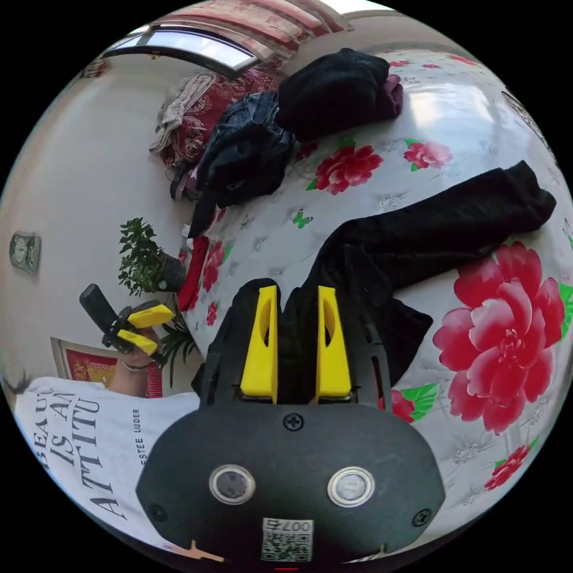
If I'm looking through this camera, how far away is the surface at (x=282, y=264)? Answer: 0.307m
The surface at (x=425, y=336) is how far from the camera? Answer: 0.132m
Can you tell how far the surface at (x=227, y=282) is from the camera? Answer: 0.450m
